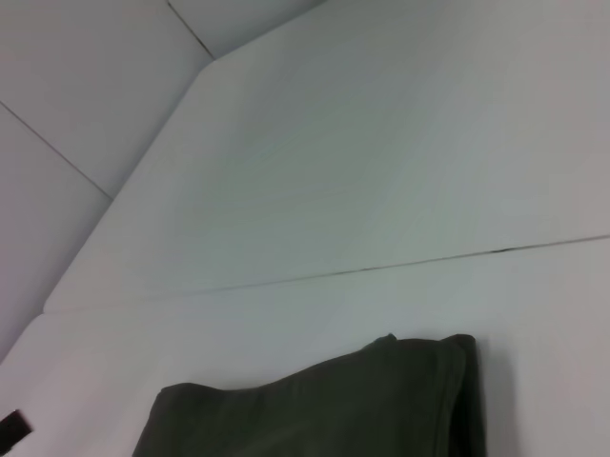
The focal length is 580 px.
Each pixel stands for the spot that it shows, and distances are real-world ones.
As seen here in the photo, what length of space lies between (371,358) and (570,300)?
132mm

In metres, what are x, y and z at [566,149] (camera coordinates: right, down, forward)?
(0.185, -0.059, 0.421)

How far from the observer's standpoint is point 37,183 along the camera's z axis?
0.922m

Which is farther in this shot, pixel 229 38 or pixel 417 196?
pixel 229 38

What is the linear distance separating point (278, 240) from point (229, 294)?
73 mm

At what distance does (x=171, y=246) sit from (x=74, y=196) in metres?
0.331

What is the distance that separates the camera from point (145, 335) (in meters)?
0.624

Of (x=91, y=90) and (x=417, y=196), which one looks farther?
(x=91, y=90)

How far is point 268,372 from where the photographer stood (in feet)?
1.500

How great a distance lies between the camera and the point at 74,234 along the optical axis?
3.160 ft

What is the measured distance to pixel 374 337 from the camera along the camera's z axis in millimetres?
412

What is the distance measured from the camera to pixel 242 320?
52.6 centimetres

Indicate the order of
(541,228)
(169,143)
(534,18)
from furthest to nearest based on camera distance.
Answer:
1. (169,143)
2. (534,18)
3. (541,228)

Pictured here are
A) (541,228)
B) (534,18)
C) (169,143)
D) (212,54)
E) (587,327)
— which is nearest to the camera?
(587,327)

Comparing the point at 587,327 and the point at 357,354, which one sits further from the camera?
the point at 357,354

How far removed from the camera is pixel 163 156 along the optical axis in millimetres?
973

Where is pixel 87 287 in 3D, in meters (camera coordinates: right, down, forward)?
(-0.311, 0.078, 0.810)

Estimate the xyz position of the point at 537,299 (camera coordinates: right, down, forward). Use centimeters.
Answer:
(13.7, 4.1, 35.3)

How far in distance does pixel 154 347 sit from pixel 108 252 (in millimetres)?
298

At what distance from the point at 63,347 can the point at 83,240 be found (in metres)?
0.283

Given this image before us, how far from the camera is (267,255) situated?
0.573 metres

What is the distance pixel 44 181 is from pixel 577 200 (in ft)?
2.669

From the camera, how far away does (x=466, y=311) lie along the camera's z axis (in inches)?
14.91
